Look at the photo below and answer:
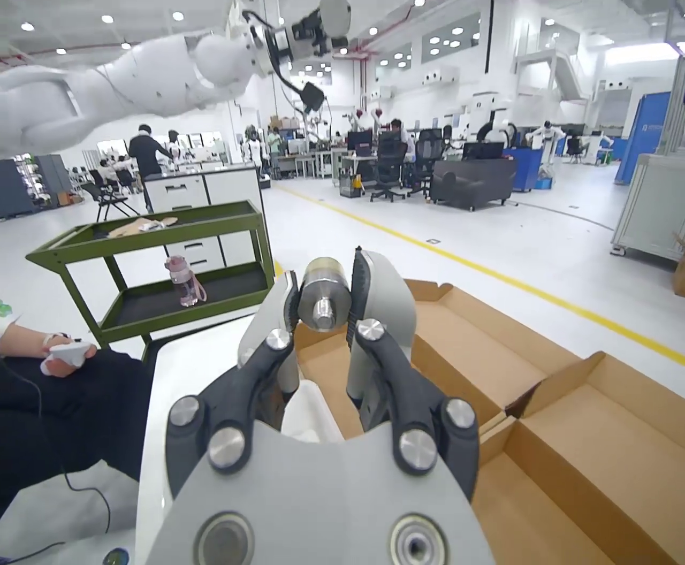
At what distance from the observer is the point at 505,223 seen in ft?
8.929

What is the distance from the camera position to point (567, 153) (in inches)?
196.78

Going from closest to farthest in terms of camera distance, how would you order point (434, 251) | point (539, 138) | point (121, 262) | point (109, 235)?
point (109, 235)
point (434, 251)
point (121, 262)
point (539, 138)

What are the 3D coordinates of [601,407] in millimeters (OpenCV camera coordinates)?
(385, 200, 336)

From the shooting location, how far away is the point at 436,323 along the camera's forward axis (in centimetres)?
52.0

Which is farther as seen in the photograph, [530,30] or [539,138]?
[530,30]

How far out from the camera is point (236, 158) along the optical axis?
5.631m

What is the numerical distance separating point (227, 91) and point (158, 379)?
58.2cm

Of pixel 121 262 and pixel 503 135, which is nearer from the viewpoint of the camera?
pixel 121 262

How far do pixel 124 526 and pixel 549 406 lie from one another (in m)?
1.195

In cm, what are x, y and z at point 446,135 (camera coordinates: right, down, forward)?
(170.5, -211.4, 391.8)

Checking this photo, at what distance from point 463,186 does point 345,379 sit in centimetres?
350.4

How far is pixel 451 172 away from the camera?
134.17 inches

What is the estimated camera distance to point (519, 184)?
3779 mm

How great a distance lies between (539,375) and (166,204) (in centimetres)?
193.9

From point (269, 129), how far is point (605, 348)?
6557 millimetres

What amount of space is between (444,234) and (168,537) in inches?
110.75

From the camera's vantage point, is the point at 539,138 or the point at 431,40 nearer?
the point at 539,138

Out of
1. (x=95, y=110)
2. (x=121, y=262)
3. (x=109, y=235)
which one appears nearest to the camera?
(x=95, y=110)

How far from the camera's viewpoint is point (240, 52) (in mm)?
430

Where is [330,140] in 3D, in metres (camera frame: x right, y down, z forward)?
(-0.151, -2.877, 5.601)

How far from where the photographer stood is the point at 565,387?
345mm

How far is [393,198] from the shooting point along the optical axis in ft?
13.746
